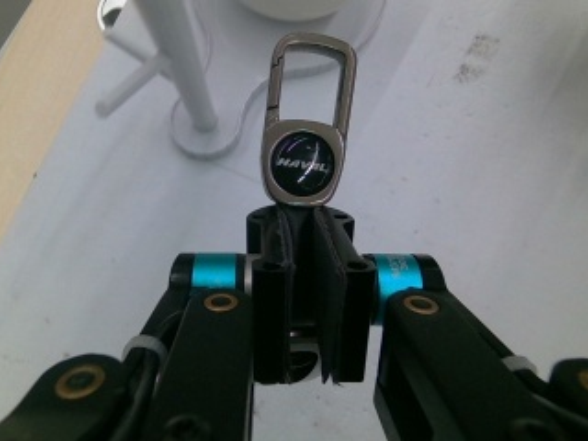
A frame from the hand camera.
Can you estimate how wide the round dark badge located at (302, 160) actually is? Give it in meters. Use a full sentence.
A gripper closing on the round dark badge located at (302, 160) needs an opening of about 0.018 meters.

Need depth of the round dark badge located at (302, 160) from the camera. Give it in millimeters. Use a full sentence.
The distance from the camera to the round dark badge located at (302, 160) is 116 millimeters.

